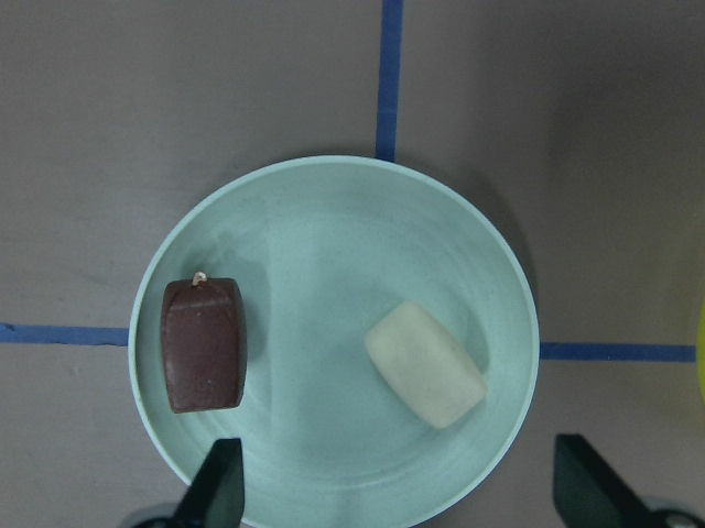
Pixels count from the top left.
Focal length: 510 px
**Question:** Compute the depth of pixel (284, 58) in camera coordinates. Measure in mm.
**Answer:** Somewhere near 242 mm.

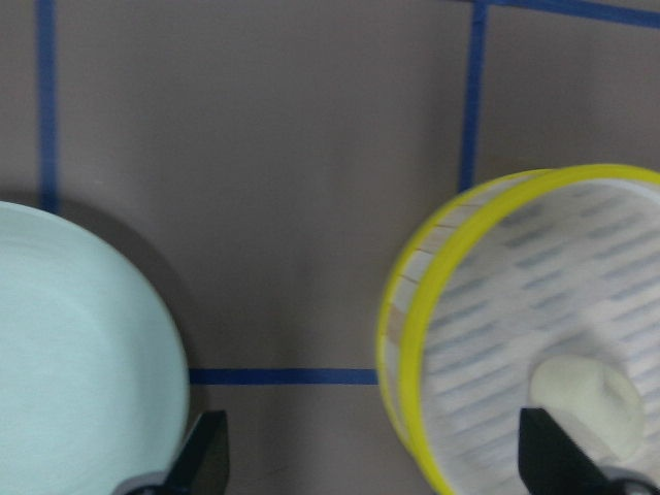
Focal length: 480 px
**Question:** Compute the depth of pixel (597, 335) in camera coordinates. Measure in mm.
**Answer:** Somewhere near 285 mm.

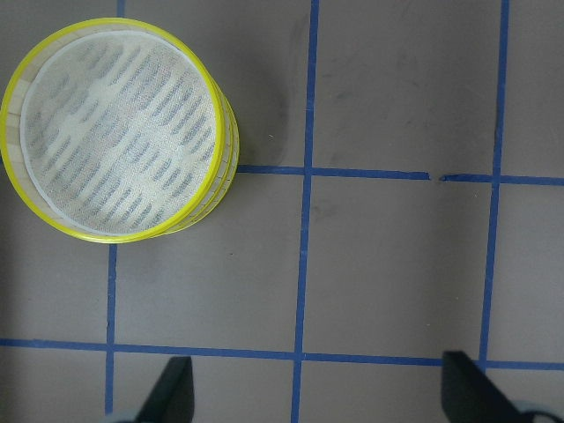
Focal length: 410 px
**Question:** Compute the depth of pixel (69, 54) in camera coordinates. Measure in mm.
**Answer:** Somewhere near 409 mm.

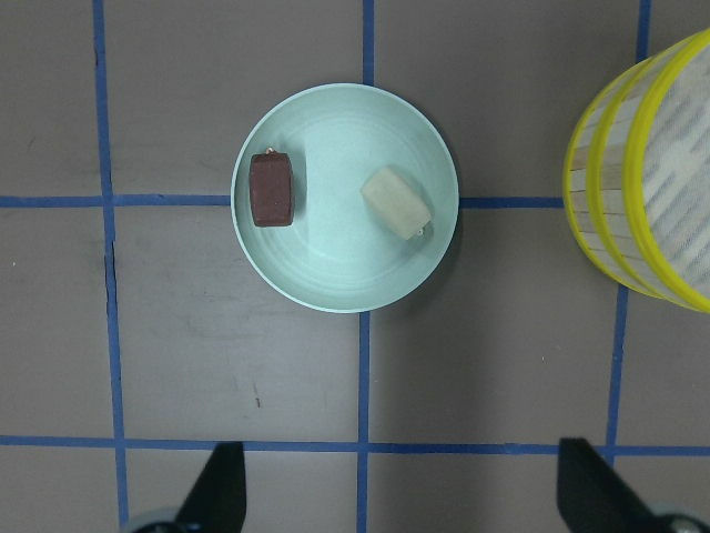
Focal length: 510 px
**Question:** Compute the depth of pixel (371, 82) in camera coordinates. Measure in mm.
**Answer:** Somewhere near 460 mm.

